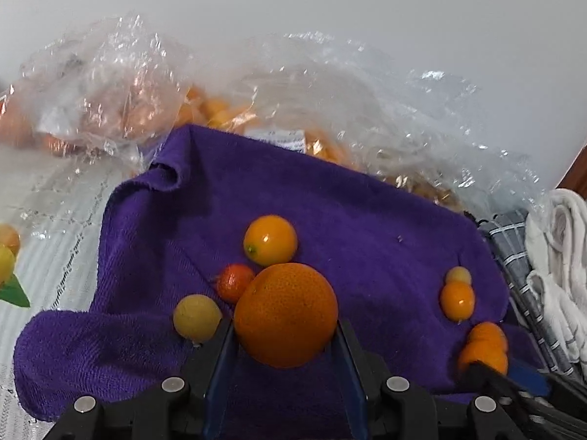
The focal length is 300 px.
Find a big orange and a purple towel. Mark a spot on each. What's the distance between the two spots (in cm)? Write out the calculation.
Big orange: at (287, 311), depth ≈ 10.0 cm
Purple towel: at (385, 247), depth ≈ 26.2 cm
Offset in the image plane ≈ 9.3 cm
Depth offset = 26.2 - 10.0 = 16.2 cm
Distance = sqrt(offset in the image plane^2 + depth offset^2) = sqrt(9.3^2 + 16.2^2) = 18.7 cm
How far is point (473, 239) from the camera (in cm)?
29.6
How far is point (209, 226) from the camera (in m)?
0.206
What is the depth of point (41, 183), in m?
0.175
